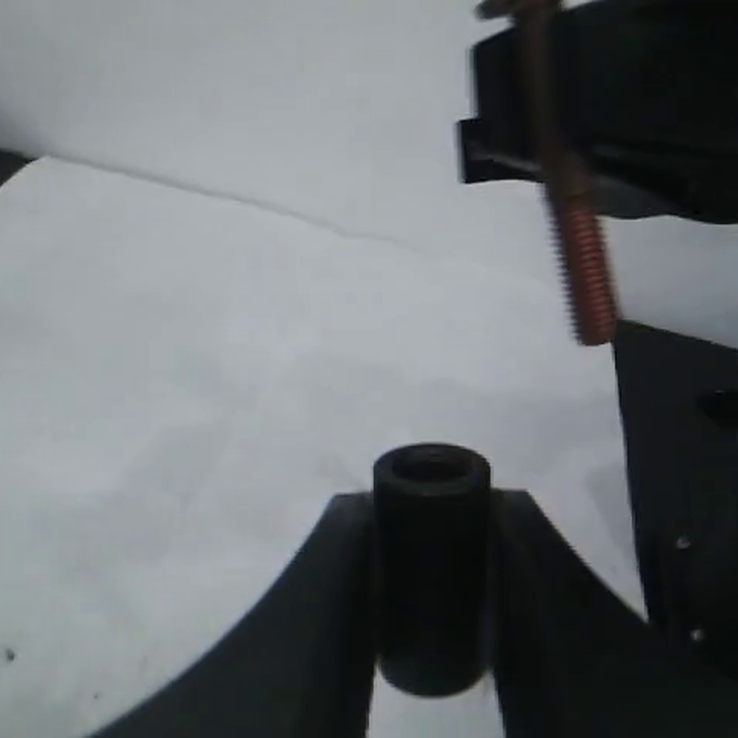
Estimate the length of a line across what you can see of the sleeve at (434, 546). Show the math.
Real span ≈ 3.5 cm
Edge pixels: (430, 443), (441, 696)
Span in the image = √((441 − 430)² + (696 − 443)²) = 253 px
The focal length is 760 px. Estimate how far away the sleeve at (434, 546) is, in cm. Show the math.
Distance from the camera = focal length × real span ÷ span in the image = 760 × 3.5 ÷ 253 = 10.5 cm
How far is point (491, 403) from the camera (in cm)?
63.1
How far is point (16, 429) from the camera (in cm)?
51.2
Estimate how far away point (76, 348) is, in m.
0.587
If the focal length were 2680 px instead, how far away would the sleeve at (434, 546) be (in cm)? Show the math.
Distance from the camera = focal length × real span ÷ span in the image = 2680 × 3.5 ÷ 253 = 37.1 cm
